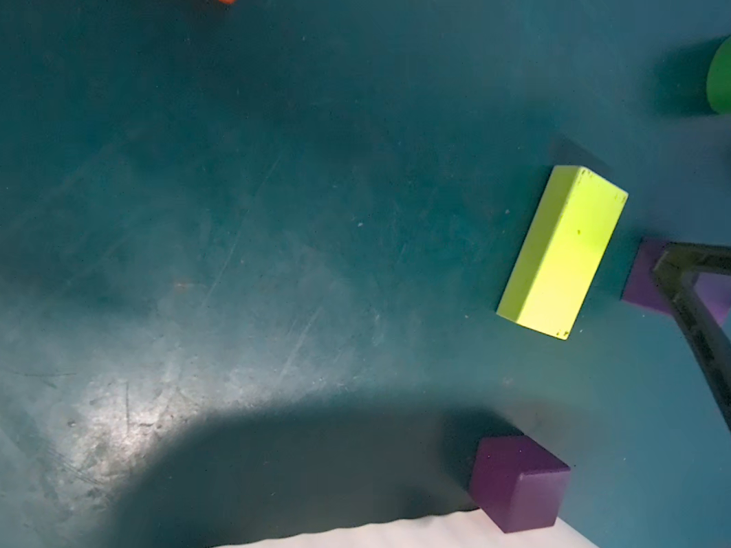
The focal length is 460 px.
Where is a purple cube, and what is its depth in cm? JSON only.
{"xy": [518, 478], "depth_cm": 19.5}
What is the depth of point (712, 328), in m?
0.17
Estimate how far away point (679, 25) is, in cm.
18.5
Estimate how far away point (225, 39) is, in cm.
13.4
